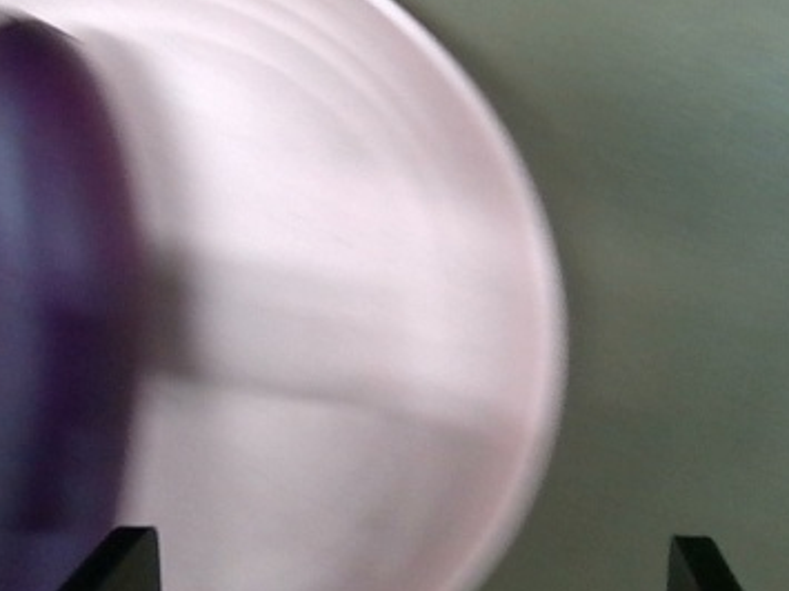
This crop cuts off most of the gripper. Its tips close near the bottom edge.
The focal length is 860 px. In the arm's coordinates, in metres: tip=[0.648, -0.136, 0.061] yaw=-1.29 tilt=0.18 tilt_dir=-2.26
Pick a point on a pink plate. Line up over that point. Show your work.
Pink plate: pixel (332, 452)
Spot straight below the gripper: (406, 461)
Offset right in the picture ≈ -0.018 m
Offset up in the picture ≈ 0.002 m
Picture right, in the arm's axes = (cos(yaw), sin(yaw)) = (cos(-1.29), sin(-1.29)) = (0.277, -0.961)
Picture up, in the arm's axes = (-sin(yaw), cos(yaw)) = (0.961, 0.277)
Move = offset right × picture right + offset up × picture up = -0.018 × (0.277, -0.961) + 0.002 × (0.961, 0.277) = (-0.003, 0.018) m
New position = tip + move = (0.648, -0.136) + (-0.003, 0.018) = (0.645, -0.118) m
Distance to move = √((-0.003)² + 0.018²) = 0.018 m
Lined up to begin with (within 0.02 m)? 0.018 < 0.02, so yes
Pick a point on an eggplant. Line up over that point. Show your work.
Eggplant: pixel (30, 327)
Spot straight below the gripper: (406, 461)
Offset right in the picture ≈ -0.070 m
Offset up in the picture ≈ 0.050 m
Picture right, in the arm's axes = (cos(yaw), sin(yaw)) = (cos(-1.29), sin(-1.29)) = (0.277, -0.961)
Picture up, in the arm's axes = (-sin(yaw), cos(yaw)) = (0.961, 0.277)
Move = offset right × picture right + offset up × picture up = -0.070 × (0.277, -0.961) + 0.050 × (0.961, 0.277) = (0.029, 0.081) m
New position = tip + move = (0.648, -0.136) + (0.029, 0.081) = (0.677, -0.055) m
Distance to move = √(0.029² + 0.081²) = 0.086 m
Lined up to begin with (within 0.02 m)? 0.086 ≥ 0.02, so no
